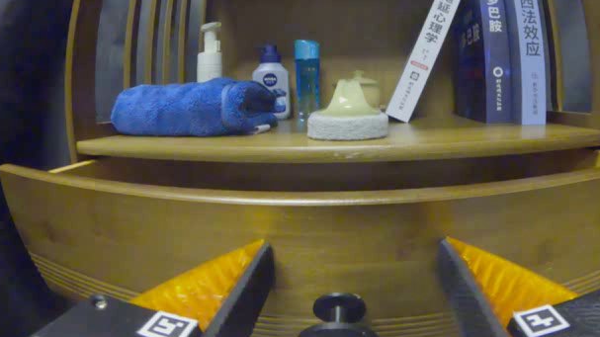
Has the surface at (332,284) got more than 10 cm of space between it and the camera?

Yep

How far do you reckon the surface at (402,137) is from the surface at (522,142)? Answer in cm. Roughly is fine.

Somewhere around 11 cm.

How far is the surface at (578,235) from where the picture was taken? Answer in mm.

Approximately 138 mm.

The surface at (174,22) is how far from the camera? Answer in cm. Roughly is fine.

Looks like 44 cm.

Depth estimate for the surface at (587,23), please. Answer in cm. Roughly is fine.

Close to 19 cm.

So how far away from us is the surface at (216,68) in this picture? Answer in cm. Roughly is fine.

The surface at (216,68) sits about 49 cm away.

